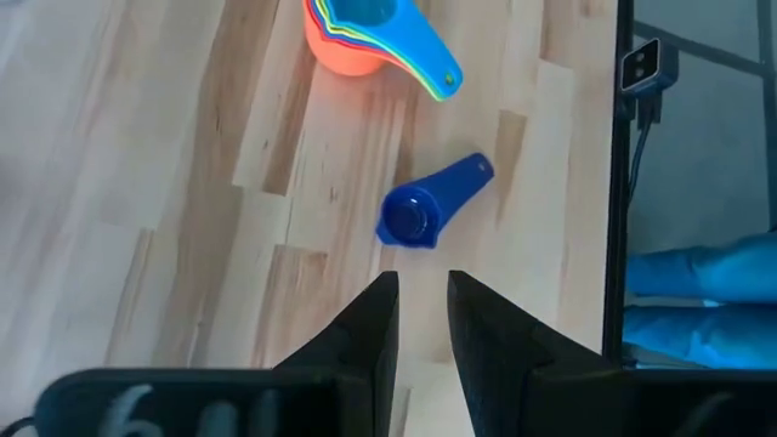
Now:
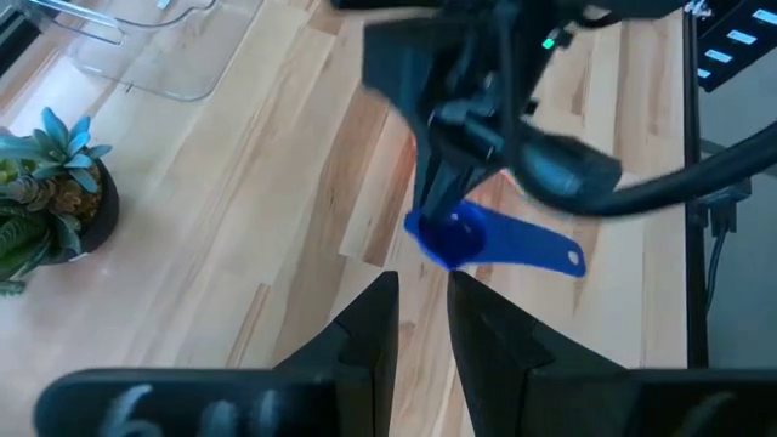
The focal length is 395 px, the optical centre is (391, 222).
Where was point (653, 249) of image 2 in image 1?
[580, 147]
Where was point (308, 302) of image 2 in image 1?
[203, 244]
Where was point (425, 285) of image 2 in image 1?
[335, 210]
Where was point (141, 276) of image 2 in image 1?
out of view
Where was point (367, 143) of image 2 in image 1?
[253, 49]
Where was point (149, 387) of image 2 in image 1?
on the gripper
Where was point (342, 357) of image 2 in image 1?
on the gripper
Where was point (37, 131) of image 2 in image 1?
out of view
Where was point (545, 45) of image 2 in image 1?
moved
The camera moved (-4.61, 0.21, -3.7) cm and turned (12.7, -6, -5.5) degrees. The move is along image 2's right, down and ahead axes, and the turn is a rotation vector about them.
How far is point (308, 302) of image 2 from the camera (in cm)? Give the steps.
Match in image 1: (203, 244)
Lens distortion: small
Without the rotation = (203, 244) rotated by (-12.7, 6, 5.5) degrees = (241, 315)
Disparity in x = 241 − 308 = -67 px
Pixels from centre = 241 − 391 = -150 px
Depth = (focal length × move right − pixels from centre × move ahead) ÷ disparity = (395 × (-4.61) − (-150) × (-3.7)) ÷ (-67) = (-1820.95 − 555) ÷ (-67) = -2375.95 ÷ (-67) = 35.5 cm
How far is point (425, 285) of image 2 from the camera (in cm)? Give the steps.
Match in image 1: (335, 210)
Lens distortion: small
Without the rotation = (335, 210) rotated by (-12.7, 6, 5.5) degrees = (373, 295)
Disparity in x = 373 − 425 = -52 px
Pixels from centre = 373 − 391 = -18 px
Depth = (focal length × move right − pixels from centre × move ahead) ÷ disparity = (395 × (-4.61) − (-18) × (-3.7)) ÷ (-52) = (-1820.95 − 66.6) ÷ (-52) = -1887.55 ÷ (-52) = 36.3 cm
